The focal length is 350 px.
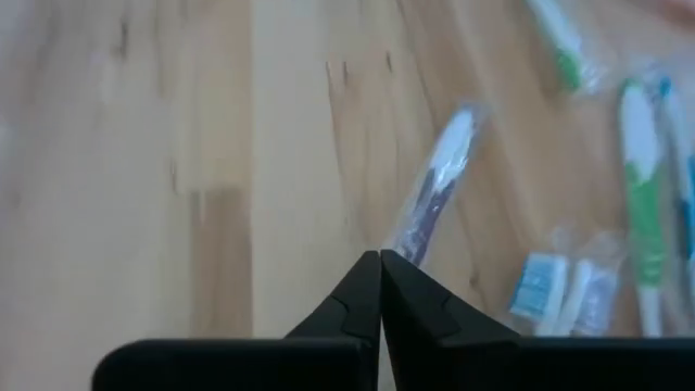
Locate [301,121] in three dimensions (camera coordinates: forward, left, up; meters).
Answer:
(0.190, 0.026, 0.042)

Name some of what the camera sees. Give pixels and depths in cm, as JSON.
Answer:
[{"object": "wrapped white-and-purple toothbrush", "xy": [436, 186], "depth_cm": 17.1}]

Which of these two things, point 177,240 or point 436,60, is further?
point 436,60

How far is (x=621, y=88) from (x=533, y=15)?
0.070 m

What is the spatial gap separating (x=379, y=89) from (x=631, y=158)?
131 millimetres

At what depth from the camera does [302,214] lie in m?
0.167

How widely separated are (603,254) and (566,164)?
4.7cm

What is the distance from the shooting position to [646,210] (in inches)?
6.23

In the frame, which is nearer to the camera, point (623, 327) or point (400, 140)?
point (623, 327)

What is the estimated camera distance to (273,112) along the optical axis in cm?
19.3

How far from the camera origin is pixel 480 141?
0.599 feet

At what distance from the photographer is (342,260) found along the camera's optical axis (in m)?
0.157

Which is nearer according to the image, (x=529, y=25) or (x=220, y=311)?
(x=220, y=311)

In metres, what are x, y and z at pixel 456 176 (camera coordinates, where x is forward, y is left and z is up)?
(0.174, -0.053, 0.011)

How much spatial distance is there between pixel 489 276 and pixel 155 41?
23.4 cm

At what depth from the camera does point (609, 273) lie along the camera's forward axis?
0.148 meters

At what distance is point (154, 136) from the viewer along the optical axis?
0.187 meters

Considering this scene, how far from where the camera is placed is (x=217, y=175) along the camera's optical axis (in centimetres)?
17.6
